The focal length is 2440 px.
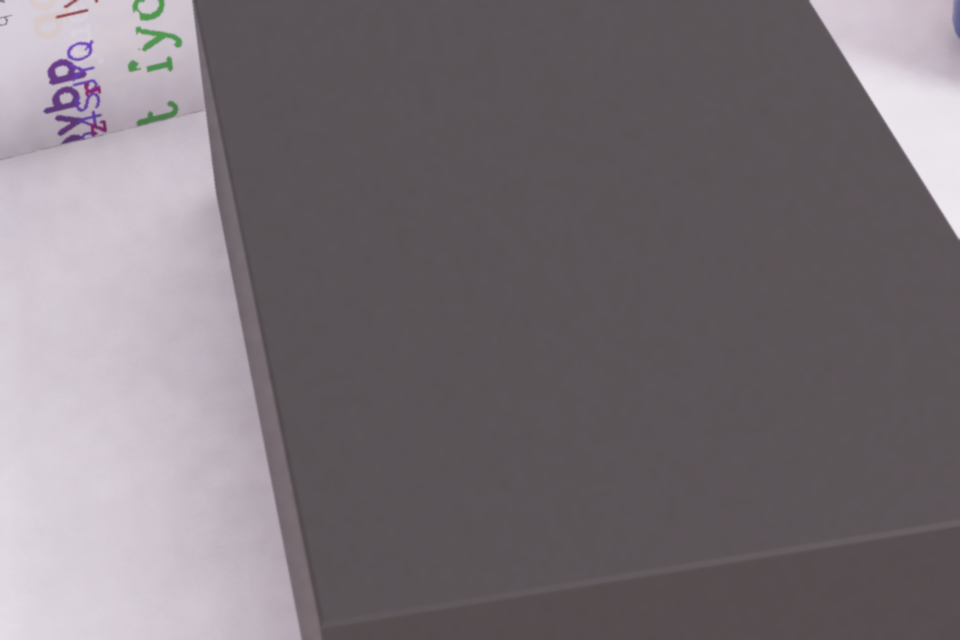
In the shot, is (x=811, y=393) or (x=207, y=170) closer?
(x=811, y=393)

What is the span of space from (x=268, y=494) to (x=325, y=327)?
0.074 metres

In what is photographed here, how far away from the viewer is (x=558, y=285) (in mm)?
512

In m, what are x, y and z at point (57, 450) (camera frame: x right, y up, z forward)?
(-0.100, -0.031, 0.580)

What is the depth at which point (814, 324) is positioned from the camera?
0.497 m

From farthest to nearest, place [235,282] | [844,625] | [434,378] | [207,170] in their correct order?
[207,170]
[235,282]
[434,378]
[844,625]

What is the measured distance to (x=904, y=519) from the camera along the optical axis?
0.448m

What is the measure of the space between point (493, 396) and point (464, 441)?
15 millimetres

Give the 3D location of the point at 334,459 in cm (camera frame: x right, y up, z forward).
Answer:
(-2.8, -2.7, 46.8)

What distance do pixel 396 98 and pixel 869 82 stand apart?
18.2 cm

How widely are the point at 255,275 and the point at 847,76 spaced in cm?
15.3

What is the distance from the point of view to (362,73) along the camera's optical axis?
1.921ft

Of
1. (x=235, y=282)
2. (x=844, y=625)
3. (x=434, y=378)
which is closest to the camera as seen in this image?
(x=844, y=625)

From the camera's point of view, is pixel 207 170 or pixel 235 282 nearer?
pixel 235 282

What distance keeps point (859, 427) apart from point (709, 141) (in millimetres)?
107

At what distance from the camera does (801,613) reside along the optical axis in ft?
1.484

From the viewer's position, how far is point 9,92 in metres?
0.674

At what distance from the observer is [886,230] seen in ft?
1.717

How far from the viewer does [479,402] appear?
481mm

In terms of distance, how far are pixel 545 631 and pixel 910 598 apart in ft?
0.229

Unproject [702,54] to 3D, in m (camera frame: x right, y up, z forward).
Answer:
(0.053, 0.064, 0.586)

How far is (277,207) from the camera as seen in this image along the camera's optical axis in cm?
54.0
